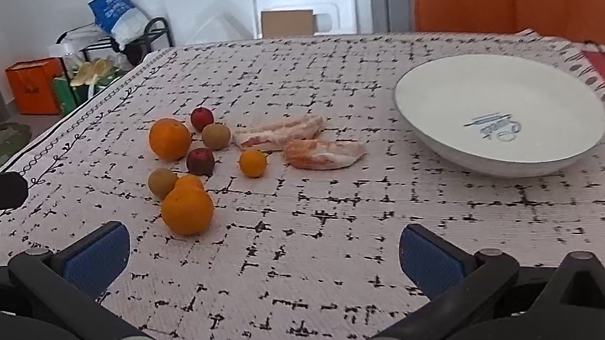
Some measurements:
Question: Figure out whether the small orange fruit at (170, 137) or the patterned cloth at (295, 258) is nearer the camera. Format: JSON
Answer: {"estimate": "patterned cloth"}

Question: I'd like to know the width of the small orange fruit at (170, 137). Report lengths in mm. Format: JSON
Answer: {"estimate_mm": 41}

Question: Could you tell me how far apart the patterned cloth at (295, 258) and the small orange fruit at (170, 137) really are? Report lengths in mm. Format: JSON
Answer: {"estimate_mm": 178}

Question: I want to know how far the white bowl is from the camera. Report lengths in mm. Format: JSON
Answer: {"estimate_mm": 365}

